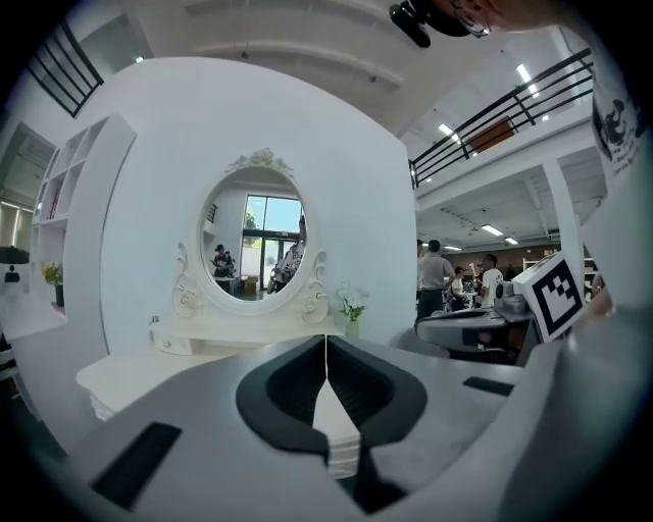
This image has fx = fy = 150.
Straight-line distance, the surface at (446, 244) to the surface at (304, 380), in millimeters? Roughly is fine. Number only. 5645
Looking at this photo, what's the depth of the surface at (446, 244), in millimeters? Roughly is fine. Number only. 4196
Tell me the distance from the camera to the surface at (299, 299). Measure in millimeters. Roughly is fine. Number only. 612
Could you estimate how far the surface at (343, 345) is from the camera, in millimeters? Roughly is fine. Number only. 89
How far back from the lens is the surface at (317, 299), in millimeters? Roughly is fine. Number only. 632
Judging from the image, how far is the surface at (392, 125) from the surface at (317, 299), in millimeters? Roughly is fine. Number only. 4758
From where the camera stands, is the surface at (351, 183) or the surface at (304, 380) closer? surface at (304, 380)
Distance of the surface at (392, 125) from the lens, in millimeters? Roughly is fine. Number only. 3082
